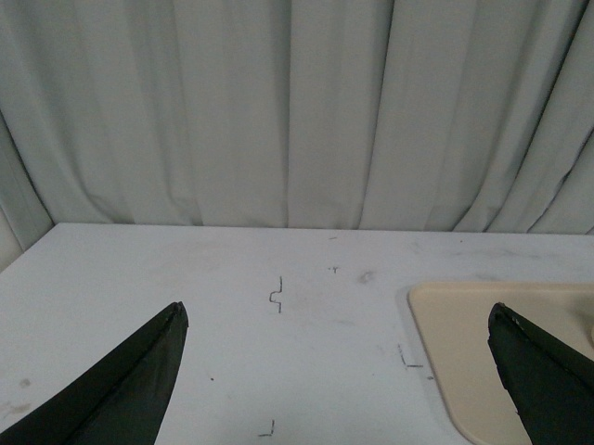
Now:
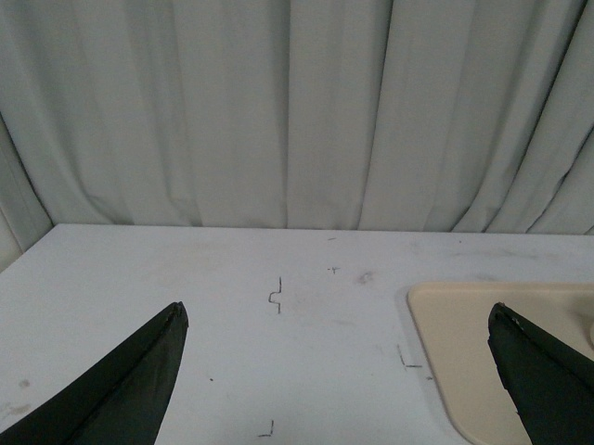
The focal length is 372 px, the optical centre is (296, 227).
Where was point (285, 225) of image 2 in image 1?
[286, 224]
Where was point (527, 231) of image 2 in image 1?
[528, 230]
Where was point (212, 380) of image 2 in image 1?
[212, 380]
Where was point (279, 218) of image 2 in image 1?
[280, 217]
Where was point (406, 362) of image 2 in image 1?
[407, 362]
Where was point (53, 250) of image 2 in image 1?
[53, 249]
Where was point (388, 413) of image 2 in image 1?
[389, 413]
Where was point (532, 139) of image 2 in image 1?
[533, 139]
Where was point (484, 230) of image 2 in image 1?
[485, 229]
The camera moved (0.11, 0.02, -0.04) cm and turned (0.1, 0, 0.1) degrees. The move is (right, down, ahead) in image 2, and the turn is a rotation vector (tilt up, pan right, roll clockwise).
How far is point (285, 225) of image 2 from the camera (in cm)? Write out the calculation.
Match in image 1: (286, 224)
Lens distortion: small
With the camera's turn undone = (286, 224) rotated by (-0.1, 0, -0.1) degrees = (286, 225)
Shift in x = 286 - 285 = 1 px, too small to triangulate
Estimated depth ≈ 62.2 cm
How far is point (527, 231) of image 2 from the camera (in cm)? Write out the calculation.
Match in image 1: (528, 230)
Lens distortion: small
With the camera's turn undone = (528, 230) rotated by (-0.1, 0, -0.1) degrees = (528, 230)
Shift in x = 528 - 527 = 1 px, too small to triangulate
Estimated depth ≈ 62.5 cm
